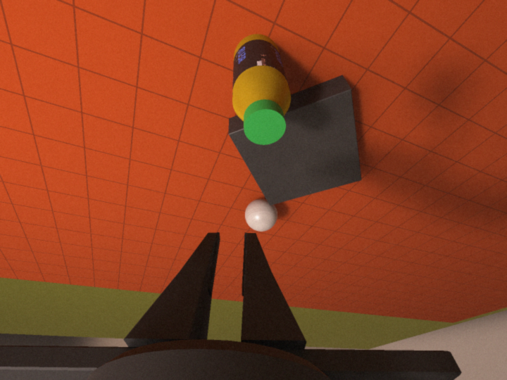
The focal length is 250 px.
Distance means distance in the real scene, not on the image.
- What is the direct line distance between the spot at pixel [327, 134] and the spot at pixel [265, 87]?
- 0.13 meters
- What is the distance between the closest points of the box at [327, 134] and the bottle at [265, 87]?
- 0.03 meters
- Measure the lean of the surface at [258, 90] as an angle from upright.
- 24°
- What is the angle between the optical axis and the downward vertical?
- 48°
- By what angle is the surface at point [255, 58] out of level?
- 90°
